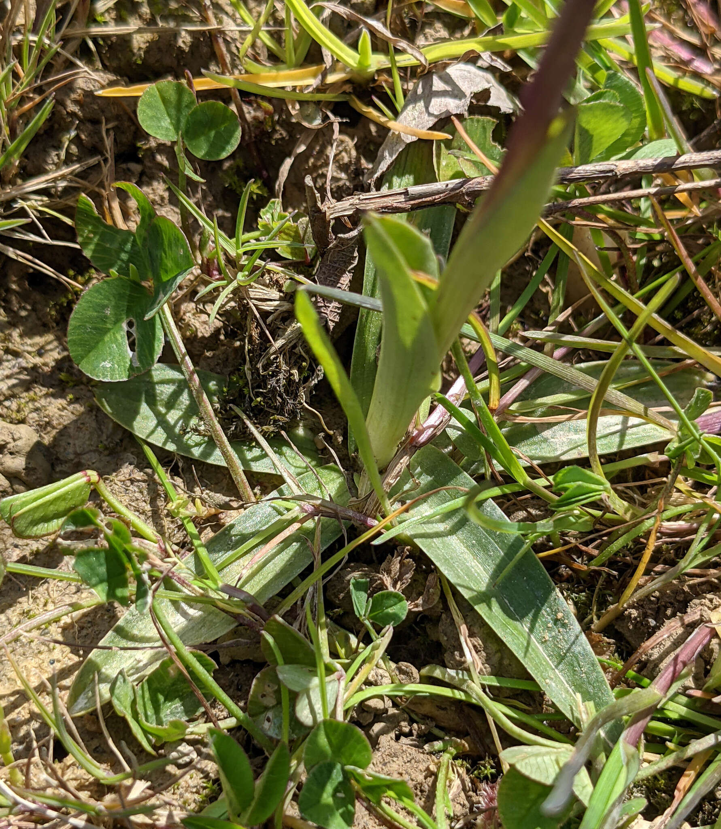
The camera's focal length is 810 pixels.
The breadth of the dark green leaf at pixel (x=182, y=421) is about 1.7 centimeters.
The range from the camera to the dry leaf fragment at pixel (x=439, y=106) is 17.2 centimeters.
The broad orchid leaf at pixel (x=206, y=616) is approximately 1.4 centimeters in width.
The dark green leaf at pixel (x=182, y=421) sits 16.2 centimeters from the camera.
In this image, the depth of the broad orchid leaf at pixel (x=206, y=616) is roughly 14.6 centimeters.
